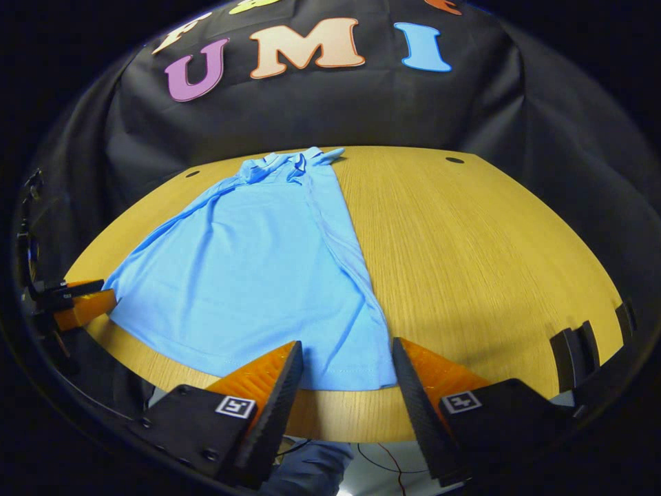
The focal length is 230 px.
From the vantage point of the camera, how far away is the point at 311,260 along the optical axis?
0.775 feet

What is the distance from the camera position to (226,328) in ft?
0.567

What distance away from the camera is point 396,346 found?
13.2 cm

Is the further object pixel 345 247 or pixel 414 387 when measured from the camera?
pixel 345 247

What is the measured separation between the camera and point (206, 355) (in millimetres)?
150

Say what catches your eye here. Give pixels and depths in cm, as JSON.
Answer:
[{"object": "shirt", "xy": [248, 268], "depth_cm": 23.3}, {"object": "table", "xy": [477, 255], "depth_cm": 21.7}, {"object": "collar", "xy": [290, 160], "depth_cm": 52.1}]

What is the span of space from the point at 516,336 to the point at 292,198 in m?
0.369

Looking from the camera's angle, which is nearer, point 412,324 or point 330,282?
point 412,324

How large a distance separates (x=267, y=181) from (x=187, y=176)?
440 mm

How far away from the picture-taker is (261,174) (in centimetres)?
43.5

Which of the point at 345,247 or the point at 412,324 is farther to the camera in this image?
the point at 345,247

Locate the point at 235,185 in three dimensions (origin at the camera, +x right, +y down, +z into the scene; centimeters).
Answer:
(-20.2, -14.8, 41.5)

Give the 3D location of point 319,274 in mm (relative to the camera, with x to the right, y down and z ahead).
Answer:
(-12, 30, 219)

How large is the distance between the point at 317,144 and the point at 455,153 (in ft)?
1.503

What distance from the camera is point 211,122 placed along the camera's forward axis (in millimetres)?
578

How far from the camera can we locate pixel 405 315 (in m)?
0.172

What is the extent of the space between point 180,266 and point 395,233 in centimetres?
28.3

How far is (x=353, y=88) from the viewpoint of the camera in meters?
0.508
